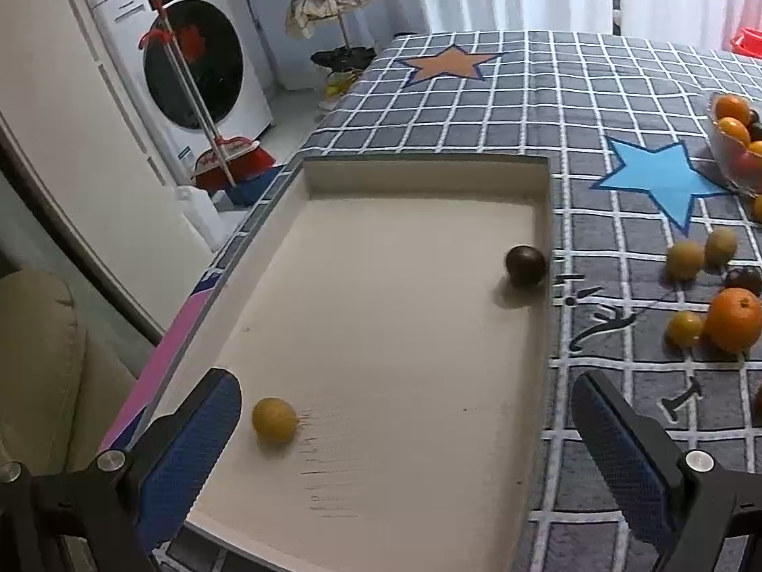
**Tell me the width of the dark plum seen at column 526, row 266 in the real world. (Unit: centimeters)**
2.7 centimeters.

**Say the depth of the white tray seen at column 374, row 178. (Unit: centimeters)**
34.4 centimeters.

**Please estimate how far the white tray seen at column 374, row 178 lies from the yellow fruit seen at column 275, row 419. (Unit: centimeters)**
21.3 centimeters.

